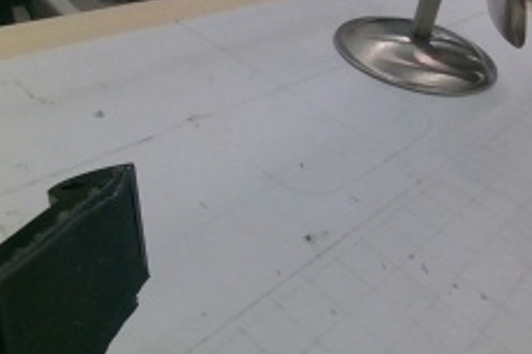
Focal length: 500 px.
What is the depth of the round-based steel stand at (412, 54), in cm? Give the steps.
Actual size ≈ 14.5 cm
Endpoints: (336, 33), (494, 78)
Size in pixels = √((494 - 336)² + (78 - 33)²) = 164 px
Depth = focal length × actual size / size in pixels = 500 × 14.5 / 164 = 44.2 cm
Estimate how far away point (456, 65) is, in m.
0.439
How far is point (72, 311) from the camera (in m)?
0.064
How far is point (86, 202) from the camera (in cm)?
7.0
